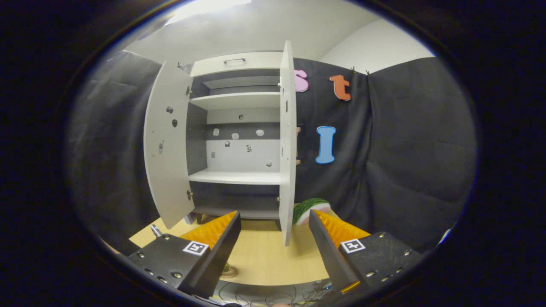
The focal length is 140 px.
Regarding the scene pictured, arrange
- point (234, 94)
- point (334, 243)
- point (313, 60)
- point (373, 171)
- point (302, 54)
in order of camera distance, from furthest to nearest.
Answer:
point (302, 54) → point (373, 171) → point (313, 60) → point (234, 94) → point (334, 243)

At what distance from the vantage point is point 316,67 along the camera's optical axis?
83.6 centimetres

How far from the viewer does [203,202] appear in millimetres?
727

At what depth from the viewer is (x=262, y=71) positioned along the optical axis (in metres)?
0.564

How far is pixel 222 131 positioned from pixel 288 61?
26.12 inches

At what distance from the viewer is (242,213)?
71.1 centimetres

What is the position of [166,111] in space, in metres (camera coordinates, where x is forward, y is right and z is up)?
(0.375, -0.406, 0.197)

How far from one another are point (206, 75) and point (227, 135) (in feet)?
1.480

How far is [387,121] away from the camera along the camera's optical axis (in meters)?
0.759

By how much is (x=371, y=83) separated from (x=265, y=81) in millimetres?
971

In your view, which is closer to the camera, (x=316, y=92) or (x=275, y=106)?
(x=275, y=106)

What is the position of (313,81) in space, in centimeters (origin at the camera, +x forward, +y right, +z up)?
(85.8, 30.0, 64.9)

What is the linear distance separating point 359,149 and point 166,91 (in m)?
1.310

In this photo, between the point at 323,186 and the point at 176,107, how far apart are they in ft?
3.731

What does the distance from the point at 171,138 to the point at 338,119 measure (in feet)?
3.482

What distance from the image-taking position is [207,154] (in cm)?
84.9

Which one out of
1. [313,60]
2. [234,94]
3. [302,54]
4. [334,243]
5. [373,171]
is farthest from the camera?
[302,54]

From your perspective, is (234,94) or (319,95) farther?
(319,95)

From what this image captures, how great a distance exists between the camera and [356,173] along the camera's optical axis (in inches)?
40.27

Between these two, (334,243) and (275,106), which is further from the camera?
(275,106)

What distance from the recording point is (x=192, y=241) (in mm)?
67

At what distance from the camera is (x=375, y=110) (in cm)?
86.6

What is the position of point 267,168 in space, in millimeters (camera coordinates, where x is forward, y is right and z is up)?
(892, -42, -85)
